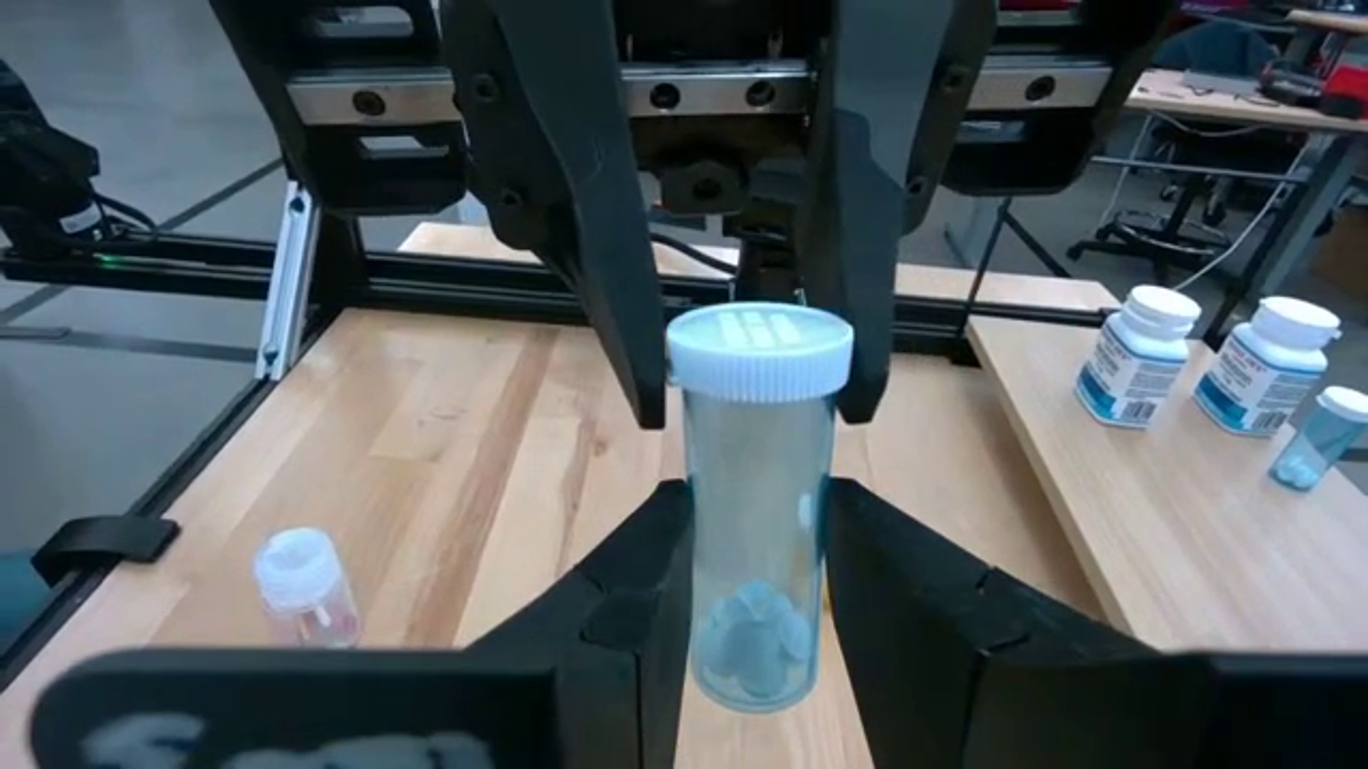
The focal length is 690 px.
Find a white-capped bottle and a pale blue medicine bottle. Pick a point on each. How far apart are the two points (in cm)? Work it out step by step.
White-capped bottle: at (1127, 374), depth ≈ 43.1 cm
Pale blue medicine bottle: at (757, 351), depth ≈ 8.7 cm
Difference across the image ≈ 26.9 cm
Depth difference = 43.1 − 8.7 = 34.4 cm
Straight-line distance = √(difference across the image² + depth difference²) = √(26.9² + 34.4²) = 43.7 cm
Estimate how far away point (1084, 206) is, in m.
3.304
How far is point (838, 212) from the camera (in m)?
0.111
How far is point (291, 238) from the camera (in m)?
0.513
